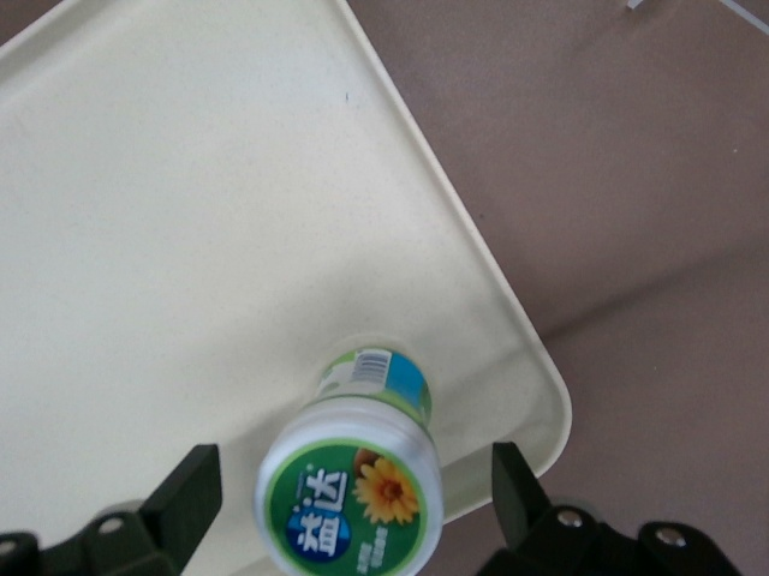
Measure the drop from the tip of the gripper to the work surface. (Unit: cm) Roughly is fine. The drop is 5 cm.
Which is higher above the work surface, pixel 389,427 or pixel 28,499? It's pixel 389,427.
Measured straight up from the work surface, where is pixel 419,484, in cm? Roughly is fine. It's 8 cm up.
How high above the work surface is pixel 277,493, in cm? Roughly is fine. Its height is 8 cm.
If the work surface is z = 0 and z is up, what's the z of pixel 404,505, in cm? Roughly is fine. It's 8 cm up.
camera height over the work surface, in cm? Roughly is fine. The camera is at 20 cm.
